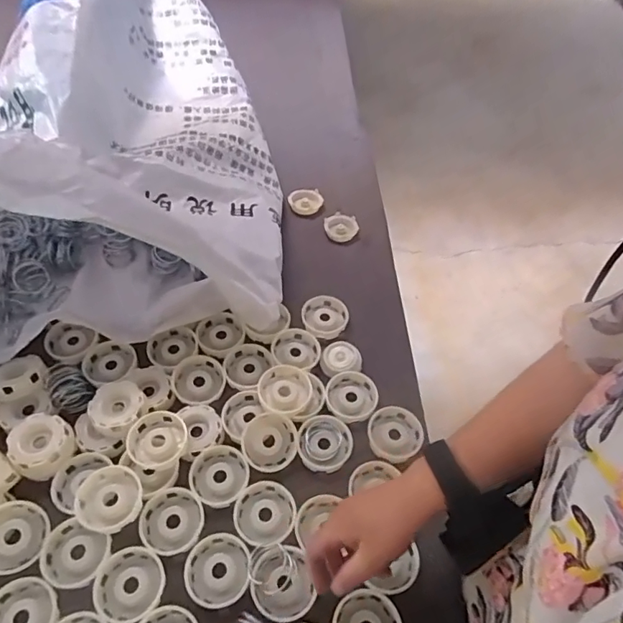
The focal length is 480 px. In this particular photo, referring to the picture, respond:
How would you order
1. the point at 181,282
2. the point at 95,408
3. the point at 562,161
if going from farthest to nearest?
the point at 562,161 → the point at 181,282 → the point at 95,408

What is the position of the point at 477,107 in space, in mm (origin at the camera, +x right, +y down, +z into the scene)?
(828, -1018, 2388)

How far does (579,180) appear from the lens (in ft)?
6.679

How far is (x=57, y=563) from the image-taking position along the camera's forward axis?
491 millimetres

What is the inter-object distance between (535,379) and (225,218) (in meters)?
0.464

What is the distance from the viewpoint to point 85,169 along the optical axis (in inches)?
21.62

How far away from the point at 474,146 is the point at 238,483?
2141 millimetres

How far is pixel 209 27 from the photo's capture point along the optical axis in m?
0.849

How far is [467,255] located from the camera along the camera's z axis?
1.776 meters

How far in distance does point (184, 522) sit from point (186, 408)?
0.128m

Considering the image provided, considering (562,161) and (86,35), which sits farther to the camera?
(562,161)

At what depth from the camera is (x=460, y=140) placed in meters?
2.263

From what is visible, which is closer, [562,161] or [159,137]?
[159,137]

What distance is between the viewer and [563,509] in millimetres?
258

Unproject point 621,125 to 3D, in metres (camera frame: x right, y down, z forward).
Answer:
(1.411, -0.843, 2.178)

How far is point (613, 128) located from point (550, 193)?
54.3 centimetres

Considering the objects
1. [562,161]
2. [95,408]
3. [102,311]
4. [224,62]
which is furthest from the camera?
[562,161]

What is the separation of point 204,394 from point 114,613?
0.241 metres

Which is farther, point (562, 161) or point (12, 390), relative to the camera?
point (562, 161)

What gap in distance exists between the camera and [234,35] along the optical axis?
4.652 feet

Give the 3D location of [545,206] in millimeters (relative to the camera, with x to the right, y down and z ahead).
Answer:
(960, -431, 1962)

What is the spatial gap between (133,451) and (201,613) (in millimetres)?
184

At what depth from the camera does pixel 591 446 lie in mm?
255
